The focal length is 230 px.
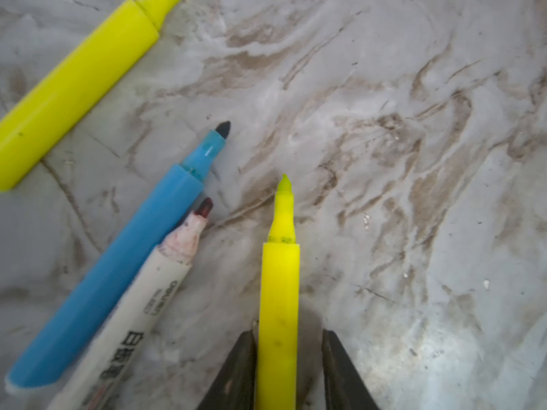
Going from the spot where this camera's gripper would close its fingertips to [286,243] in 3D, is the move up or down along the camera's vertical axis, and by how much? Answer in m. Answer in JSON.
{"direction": "up", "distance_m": 0.041}

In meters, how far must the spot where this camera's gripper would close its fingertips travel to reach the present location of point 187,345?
0.043

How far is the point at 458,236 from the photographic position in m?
0.098

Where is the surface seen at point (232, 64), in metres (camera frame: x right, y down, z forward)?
(-0.019, -0.062, 0.115)

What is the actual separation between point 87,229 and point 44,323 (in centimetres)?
4.0

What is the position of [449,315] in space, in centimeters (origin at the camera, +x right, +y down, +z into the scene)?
(7.7, 4.5, 9.3)

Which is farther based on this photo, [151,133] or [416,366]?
[151,133]

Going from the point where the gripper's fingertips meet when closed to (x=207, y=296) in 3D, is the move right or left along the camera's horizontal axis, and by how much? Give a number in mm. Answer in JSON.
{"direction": "left", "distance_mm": 35}

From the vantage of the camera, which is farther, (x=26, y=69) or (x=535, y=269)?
(x=26, y=69)

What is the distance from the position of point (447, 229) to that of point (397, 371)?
0.204ft

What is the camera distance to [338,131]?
10.7cm

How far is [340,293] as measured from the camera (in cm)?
9.8

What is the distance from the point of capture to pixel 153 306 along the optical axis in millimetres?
88

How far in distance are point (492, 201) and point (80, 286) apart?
6.90 inches

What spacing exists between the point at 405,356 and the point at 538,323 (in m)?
0.061

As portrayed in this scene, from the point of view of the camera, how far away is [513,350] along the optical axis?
90 millimetres

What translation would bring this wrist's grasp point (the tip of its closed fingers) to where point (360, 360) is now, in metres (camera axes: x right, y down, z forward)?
(0.031, 0.007, 0.002)

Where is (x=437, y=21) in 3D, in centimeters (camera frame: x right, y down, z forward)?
(8.1, -8.5, 11.2)

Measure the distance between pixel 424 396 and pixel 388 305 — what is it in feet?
0.123

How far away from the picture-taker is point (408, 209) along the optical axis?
0.100 meters

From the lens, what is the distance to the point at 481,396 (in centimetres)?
8.8

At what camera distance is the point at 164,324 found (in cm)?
10.0

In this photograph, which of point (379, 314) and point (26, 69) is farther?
point (26, 69)

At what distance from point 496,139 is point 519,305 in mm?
71

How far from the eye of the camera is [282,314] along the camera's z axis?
0.083 m
